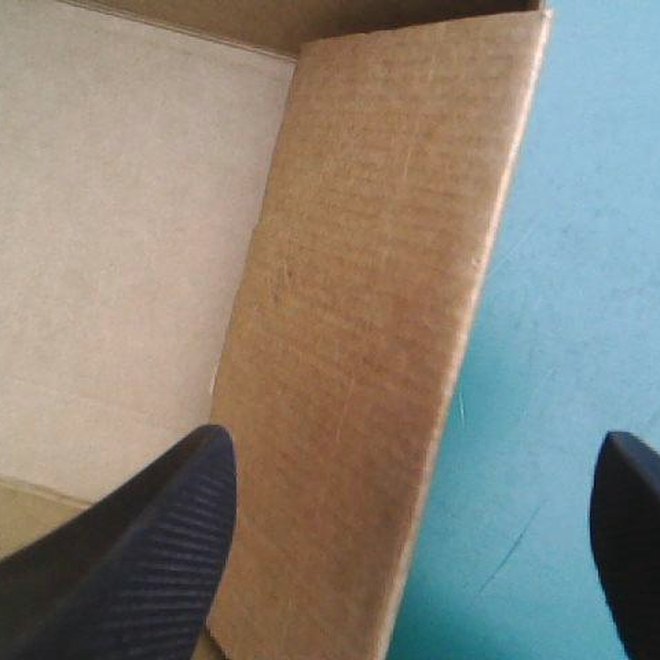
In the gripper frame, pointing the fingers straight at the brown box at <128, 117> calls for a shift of 0.10 metres to the left and 0.05 metres up.
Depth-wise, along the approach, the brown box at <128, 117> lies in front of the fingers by 0.15 metres.
